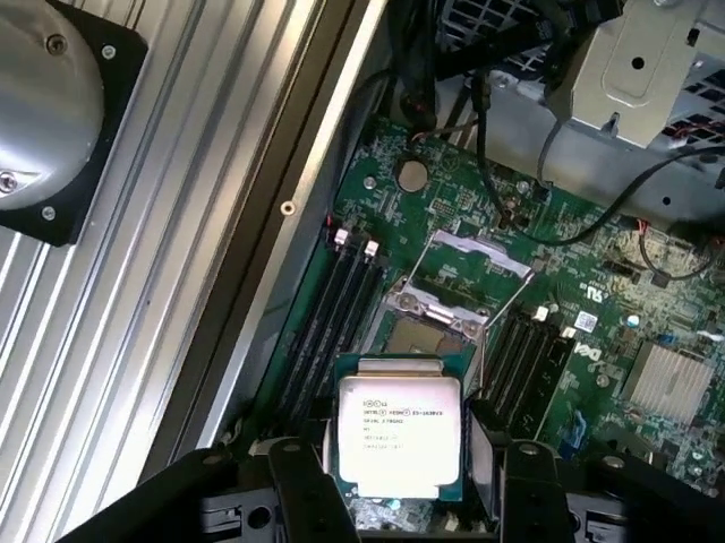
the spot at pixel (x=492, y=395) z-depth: 11.6 inches
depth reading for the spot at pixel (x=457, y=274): 11.6 inches
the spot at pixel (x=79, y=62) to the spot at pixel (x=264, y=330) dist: 8.7 inches
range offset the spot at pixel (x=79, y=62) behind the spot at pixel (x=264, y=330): 1.9 inches
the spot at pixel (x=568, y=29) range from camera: 8.3 inches
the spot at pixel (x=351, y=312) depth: 11.6 inches
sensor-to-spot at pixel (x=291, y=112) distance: 5.6 inches
